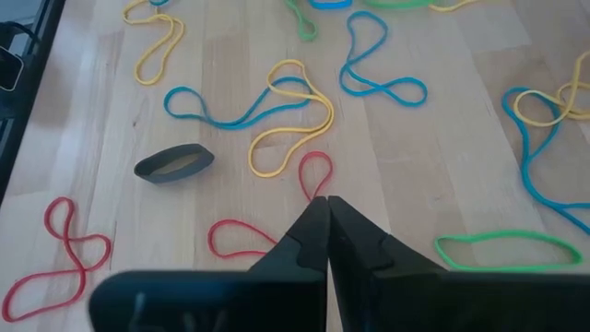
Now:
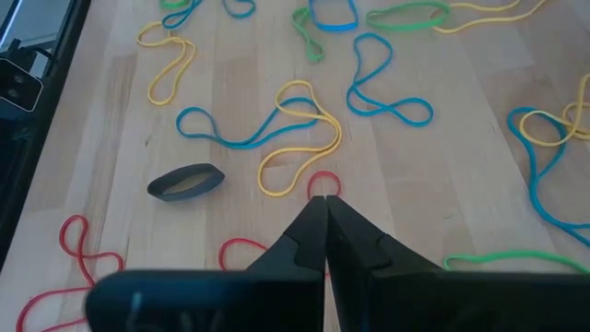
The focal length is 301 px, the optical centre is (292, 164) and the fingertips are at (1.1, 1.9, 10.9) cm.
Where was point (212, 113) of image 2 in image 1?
[201, 93]
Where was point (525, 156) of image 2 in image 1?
[518, 136]
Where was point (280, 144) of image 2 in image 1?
[271, 124]
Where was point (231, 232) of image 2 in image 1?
[221, 214]
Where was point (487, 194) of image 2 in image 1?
[479, 174]
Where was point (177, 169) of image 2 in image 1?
[165, 149]
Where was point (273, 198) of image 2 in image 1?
[264, 178]
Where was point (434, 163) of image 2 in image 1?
[427, 144]
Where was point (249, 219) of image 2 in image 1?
[239, 200]
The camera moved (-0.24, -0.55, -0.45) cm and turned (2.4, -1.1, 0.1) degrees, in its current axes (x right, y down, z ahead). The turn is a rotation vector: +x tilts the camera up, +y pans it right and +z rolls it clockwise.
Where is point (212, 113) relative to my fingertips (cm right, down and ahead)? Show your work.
Match in image 1: (201, 93)
Lens distortion: small
Without the rotation = (201, 93) rotated by (-2.4, 1.1, -0.1) degrees = (208, 107)
Shift in y = 107 - 113 = -6 px, too small to triangulate
Estimated depth ≈ 28.3 cm
Right of the camera = (x - centre x) × depth / focal length = (212 - 292) × 28.3 / 301 = -7.5 cm
Down from the camera = (y - centre y) × depth / focal length = (113 - 164) × 28.3 / 301 = -4.8 cm
Offset = (right, down, depth) - fingertips = (-7.5, -4.8, 28.3) - (1.1, 1.9, 10.9) = (-8.6, -6.7, 17.4) cm
Between the fingers? no
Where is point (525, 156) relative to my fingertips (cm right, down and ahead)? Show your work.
Match in image 1: (518, 136)
Lens distortion: small
Without the rotation = (518, 136) rotated by (-2.4, 1.1, -0.1) degrees = (526, 148)
Shift in y = 148 - 156 = -8 px, too small to triangulate
Estimated depth ≈ 21.4 cm
Right of the camera = (x - centre x) × depth / focal length = (525 - 292) × 21.4 / 301 = 16.6 cm
Down from the camera = (y - centre y) × depth / focal length = (156 - 164) × 21.4 / 301 = -0.6 cm
Offset = (right, down, depth) - fingertips = (16.6, -0.6, 21.4) - (1.1, 1.9, 10.9) = (15.5, -2.5, 10.5) cm
Between the fingers? no
